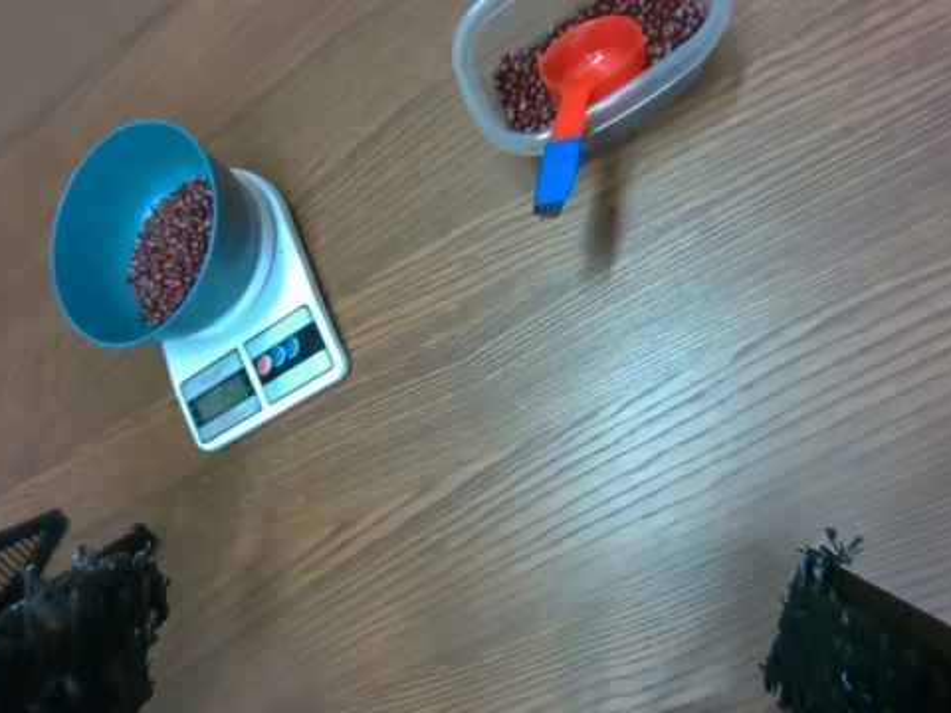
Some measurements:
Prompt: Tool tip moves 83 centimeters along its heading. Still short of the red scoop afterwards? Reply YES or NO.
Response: NO

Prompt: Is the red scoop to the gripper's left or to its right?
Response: Right, as far as I can tell.

